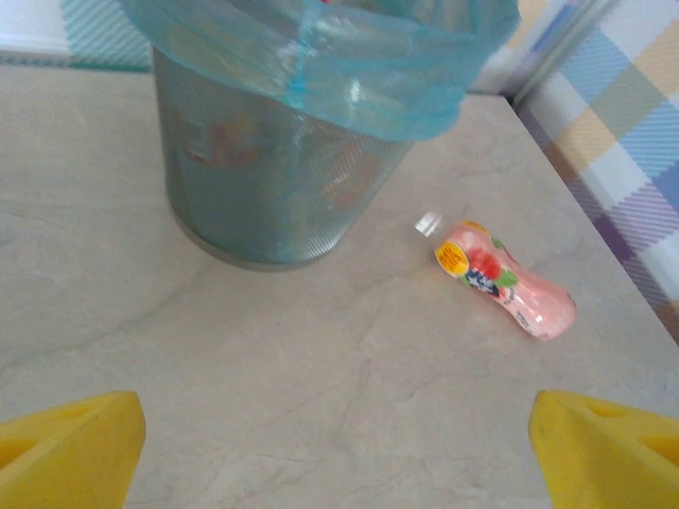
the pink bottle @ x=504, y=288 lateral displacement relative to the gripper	Right: 19 cm.
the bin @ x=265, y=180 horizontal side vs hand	Left.
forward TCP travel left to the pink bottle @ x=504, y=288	34 cm.
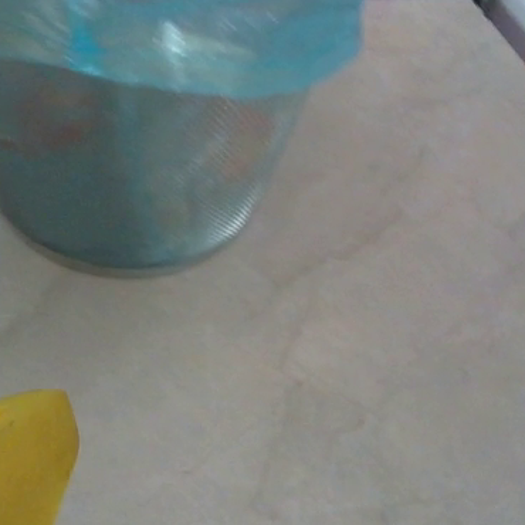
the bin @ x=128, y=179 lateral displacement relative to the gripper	Left: 12 cm.
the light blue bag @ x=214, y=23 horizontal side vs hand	Left.
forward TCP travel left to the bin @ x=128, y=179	22 cm.
